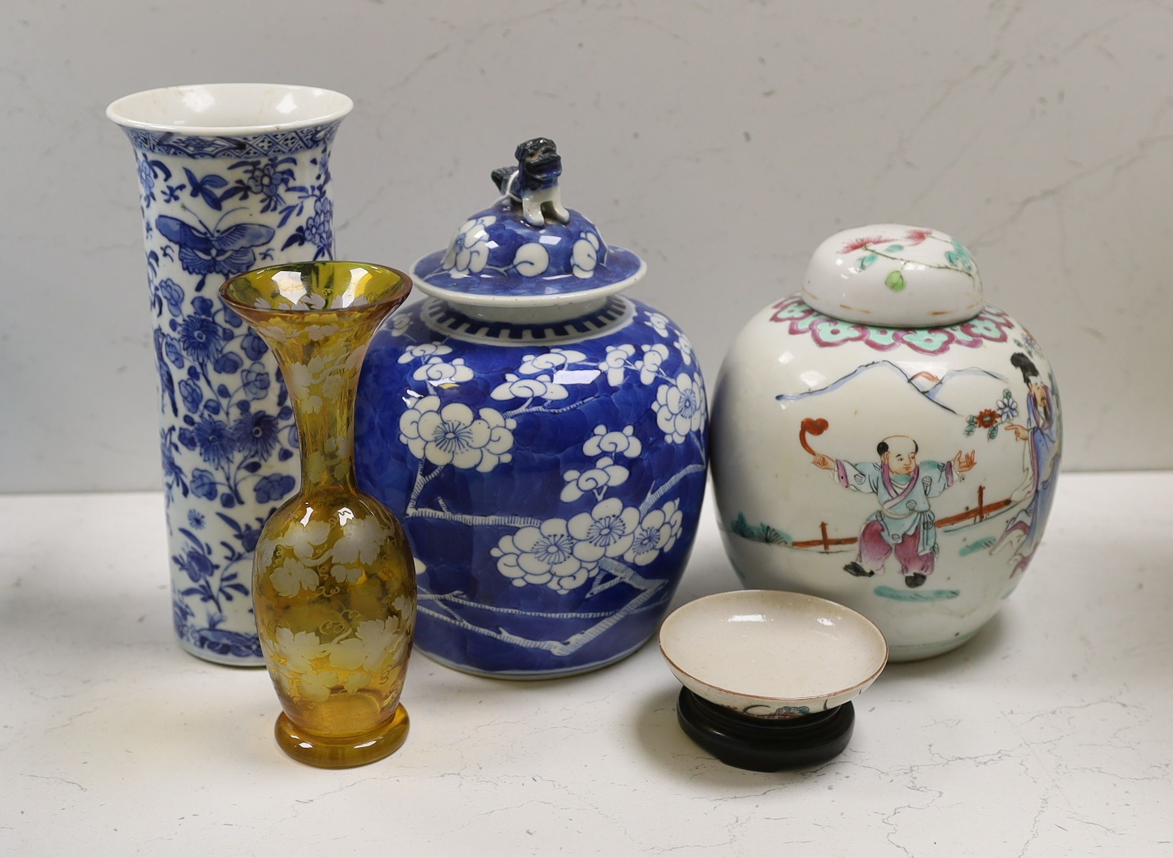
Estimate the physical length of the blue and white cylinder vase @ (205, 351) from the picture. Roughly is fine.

approximately 24 centimeters

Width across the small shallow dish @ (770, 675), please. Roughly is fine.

approximately 9 centimeters

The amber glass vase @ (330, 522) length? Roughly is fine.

approximately 20 centimeters

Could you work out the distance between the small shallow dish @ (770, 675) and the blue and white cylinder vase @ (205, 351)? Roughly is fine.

approximately 27 centimeters

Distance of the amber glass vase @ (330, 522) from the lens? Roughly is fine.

approximately 75 centimeters

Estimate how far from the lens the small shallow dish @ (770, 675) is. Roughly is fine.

approximately 79 centimeters

